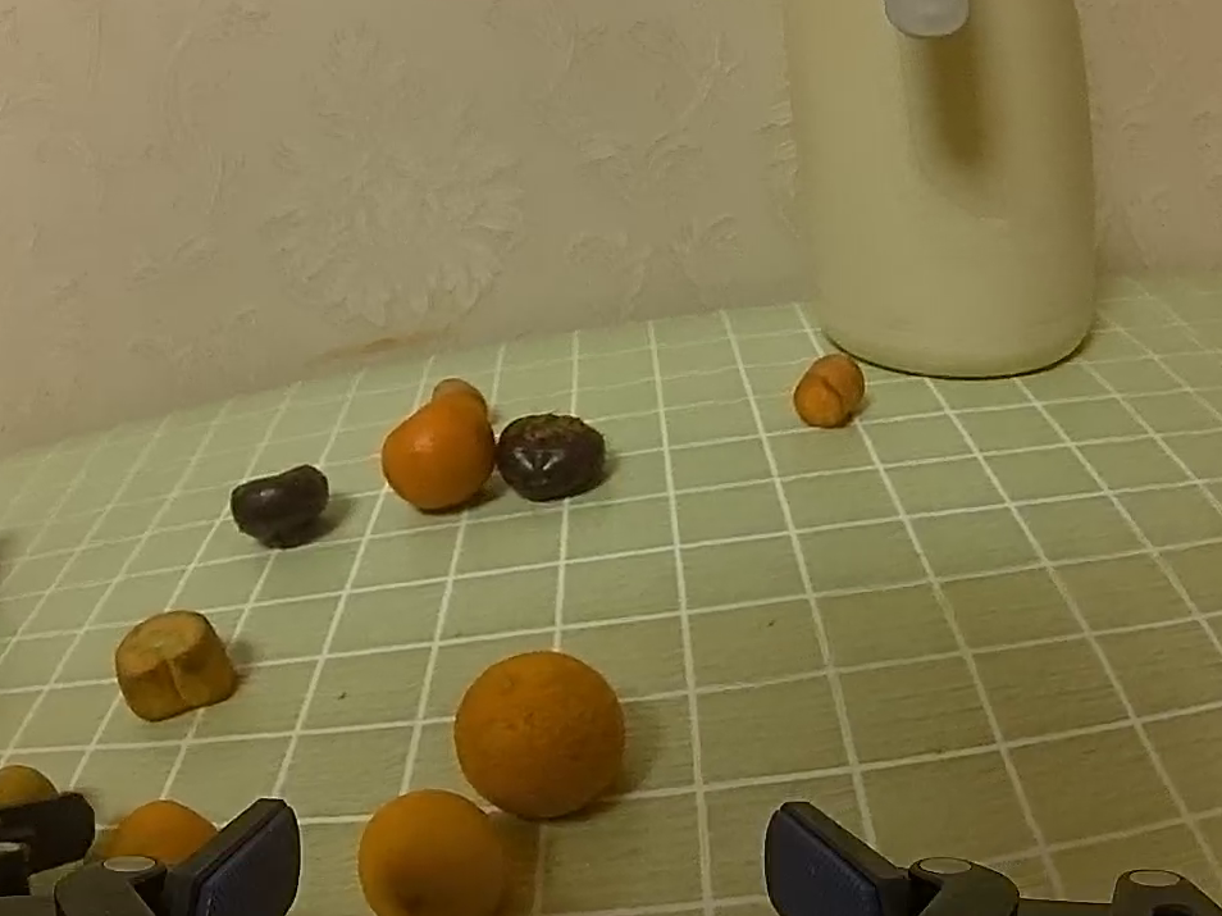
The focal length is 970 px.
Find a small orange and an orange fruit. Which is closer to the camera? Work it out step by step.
Small orange: at (438, 450), depth ≈ 33.3 cm
Orange fruit: at (537, 721), depth ≈ 20.8 cm
Comparison: 20.8 < 33.3
Closer: orange fruit
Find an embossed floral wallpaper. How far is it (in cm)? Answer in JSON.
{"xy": [124, 57], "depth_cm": 42.1}
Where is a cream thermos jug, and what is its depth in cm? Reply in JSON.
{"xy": [929, 10], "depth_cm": 24.1}
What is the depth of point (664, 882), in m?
0.200
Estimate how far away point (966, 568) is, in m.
0.263
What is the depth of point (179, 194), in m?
0.465
